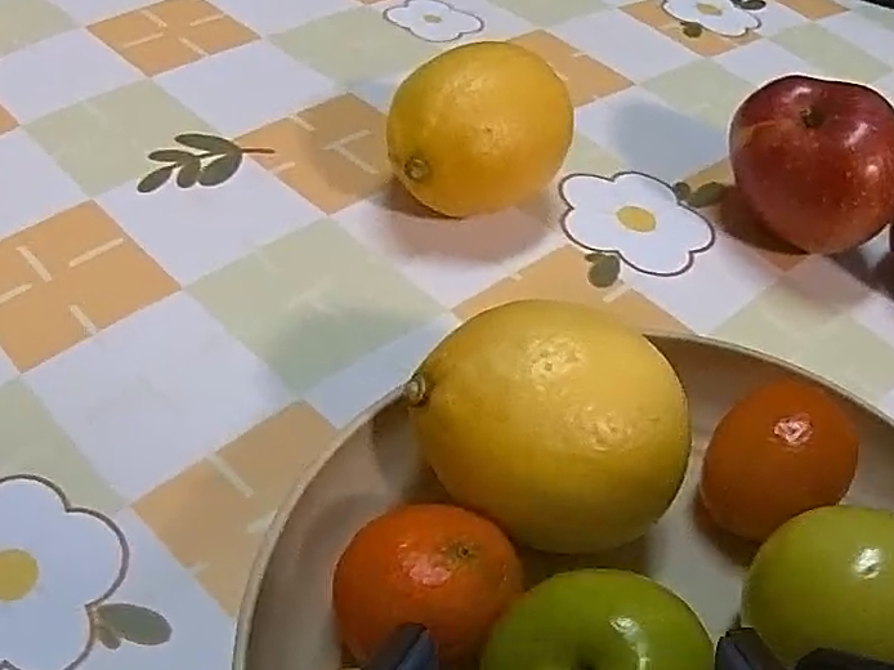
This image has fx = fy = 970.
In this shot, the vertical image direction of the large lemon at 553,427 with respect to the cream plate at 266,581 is up.
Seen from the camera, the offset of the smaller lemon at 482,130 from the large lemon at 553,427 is 2.3 centimetres to the left, 8.7 centimetres up and 8.4 centimetres forward.
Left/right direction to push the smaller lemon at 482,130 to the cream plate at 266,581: left.
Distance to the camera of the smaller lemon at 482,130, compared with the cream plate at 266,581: farther.
